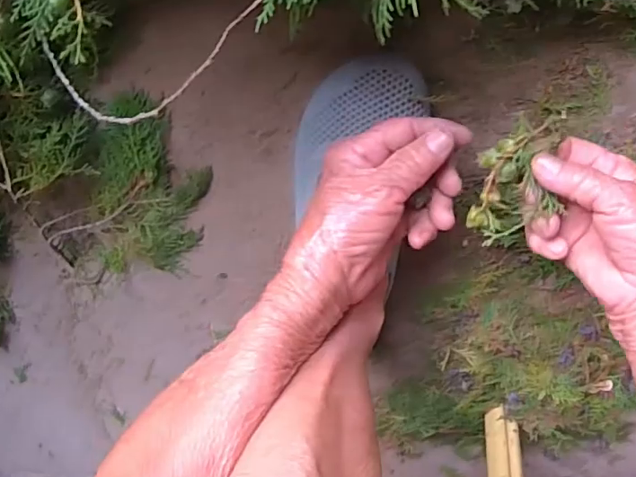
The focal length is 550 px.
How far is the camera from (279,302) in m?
0.292

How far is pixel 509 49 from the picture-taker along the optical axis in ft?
1.177

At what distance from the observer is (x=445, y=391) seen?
1.633 feet

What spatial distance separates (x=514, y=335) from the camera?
44.6 centimetres

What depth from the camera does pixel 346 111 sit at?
376 mm

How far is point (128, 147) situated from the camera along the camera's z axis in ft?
1.449

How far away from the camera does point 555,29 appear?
0.342 meters

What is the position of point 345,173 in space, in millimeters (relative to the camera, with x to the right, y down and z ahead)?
(16, -37, 312)

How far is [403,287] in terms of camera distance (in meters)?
0.466

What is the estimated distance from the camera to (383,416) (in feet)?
1.749
